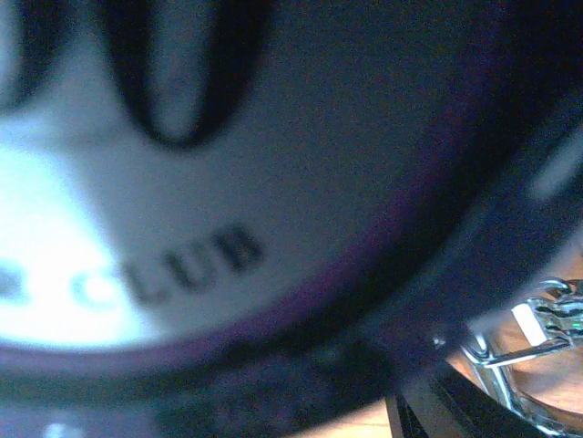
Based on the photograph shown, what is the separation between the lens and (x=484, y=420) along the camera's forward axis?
52 mm

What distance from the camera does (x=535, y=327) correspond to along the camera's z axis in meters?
0.078

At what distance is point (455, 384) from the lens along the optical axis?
6.3 cm

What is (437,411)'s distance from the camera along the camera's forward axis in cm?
6.4
